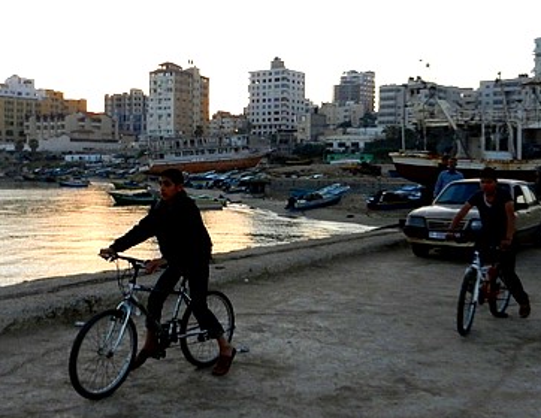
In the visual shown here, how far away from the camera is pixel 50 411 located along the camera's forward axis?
4.38 metres

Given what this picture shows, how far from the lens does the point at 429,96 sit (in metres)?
45.6

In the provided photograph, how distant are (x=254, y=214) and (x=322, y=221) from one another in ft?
26.0

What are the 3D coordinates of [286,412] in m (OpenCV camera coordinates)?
(0.11, 1.43, 4.50)

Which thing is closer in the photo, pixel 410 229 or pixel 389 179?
pixel 410 229

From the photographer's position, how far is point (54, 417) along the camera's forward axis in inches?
169

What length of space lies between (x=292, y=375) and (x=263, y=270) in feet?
14.0

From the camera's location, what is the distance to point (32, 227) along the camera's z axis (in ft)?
131

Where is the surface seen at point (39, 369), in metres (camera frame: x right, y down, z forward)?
(-1.88, 1.31, 5.22)

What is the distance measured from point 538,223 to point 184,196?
32.9 feet

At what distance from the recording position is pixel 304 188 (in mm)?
65283

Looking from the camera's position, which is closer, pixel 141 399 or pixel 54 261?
pixel 141 399

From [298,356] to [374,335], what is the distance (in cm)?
114

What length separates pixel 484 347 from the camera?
246 inches

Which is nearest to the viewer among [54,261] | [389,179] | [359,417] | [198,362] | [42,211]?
[359,417]

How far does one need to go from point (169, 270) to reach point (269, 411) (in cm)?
134

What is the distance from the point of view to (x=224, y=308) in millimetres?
5782

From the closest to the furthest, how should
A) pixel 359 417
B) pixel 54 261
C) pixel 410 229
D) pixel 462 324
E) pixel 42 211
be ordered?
1. pixel 359 417
2. pixel 462 324
3. pixel 410 229
4. pixel 54 261
5. pixel 42 211

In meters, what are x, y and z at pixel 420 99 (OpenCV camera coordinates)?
(11.87, -8.68, 50.11)

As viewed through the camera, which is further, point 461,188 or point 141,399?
point 461,188

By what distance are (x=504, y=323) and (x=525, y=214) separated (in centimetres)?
568

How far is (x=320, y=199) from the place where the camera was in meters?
48.2

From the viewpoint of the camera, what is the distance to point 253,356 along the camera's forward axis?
5791 mm
